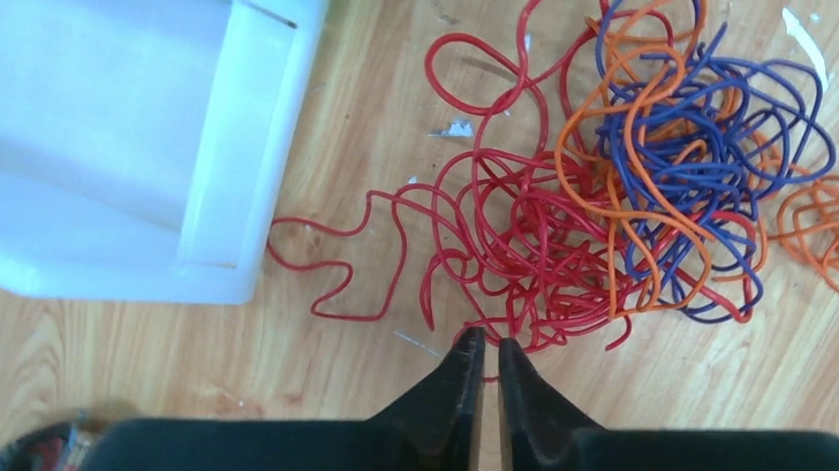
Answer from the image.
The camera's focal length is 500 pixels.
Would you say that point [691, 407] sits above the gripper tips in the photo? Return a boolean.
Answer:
False.
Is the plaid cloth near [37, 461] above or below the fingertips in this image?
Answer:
In the image, the plaid cloth near [37, 461] is below the fingertips.
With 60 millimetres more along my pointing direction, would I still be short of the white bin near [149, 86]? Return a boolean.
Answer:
True
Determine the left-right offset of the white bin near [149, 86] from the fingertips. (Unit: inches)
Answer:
Around 5.8 inches left.
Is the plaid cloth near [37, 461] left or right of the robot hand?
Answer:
Confirmed: left.
